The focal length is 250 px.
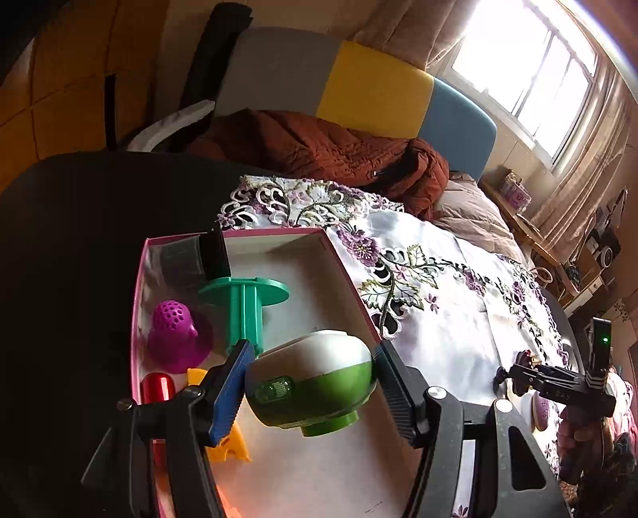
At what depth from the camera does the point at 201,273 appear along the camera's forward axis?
184mm

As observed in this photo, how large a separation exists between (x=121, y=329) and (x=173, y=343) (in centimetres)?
7.1

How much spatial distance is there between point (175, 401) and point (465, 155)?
3.713 feet

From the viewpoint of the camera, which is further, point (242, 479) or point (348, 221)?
point (348, 221)

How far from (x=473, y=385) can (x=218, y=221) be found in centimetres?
36.6

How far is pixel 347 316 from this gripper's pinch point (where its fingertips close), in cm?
10.2

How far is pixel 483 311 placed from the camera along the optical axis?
325 mm

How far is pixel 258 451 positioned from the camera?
13.9 cm

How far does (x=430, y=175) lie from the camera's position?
59.8cm

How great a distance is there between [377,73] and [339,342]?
944mm

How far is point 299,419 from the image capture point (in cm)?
8.1

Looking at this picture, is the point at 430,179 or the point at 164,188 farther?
the point at 430,179

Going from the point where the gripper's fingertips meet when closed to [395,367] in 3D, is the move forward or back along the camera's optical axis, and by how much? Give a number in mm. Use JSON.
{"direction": "back", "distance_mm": 46}

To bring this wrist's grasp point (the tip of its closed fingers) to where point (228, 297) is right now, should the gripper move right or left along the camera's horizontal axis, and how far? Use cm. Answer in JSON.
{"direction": "left", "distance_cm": 6.7}

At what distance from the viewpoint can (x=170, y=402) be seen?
0.063 m

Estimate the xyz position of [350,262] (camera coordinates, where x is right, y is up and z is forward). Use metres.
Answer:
(0.045, 0.019, 0.291)

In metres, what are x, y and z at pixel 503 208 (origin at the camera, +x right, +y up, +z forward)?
(0.897, 0.327, 0.869)

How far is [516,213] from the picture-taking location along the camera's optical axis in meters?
0.910

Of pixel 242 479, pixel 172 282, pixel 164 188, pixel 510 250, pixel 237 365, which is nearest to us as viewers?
pixel 237 365

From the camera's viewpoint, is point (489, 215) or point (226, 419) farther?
point (489, 215)

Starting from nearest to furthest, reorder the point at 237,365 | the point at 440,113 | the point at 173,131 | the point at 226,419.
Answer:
1. the point at 226,419
2. the point at 237,365
3. the point at 173,131
4. the point at 440,113

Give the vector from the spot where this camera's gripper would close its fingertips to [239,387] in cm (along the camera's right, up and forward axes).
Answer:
(-3.0, -0.9, -4.2)

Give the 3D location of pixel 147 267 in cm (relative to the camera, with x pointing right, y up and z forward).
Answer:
(-14.7, 0.9, 18.1)

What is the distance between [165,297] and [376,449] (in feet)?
0.730

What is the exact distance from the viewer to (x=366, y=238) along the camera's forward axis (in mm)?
335

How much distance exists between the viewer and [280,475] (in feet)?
0.431

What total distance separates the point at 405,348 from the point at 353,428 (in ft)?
0.341
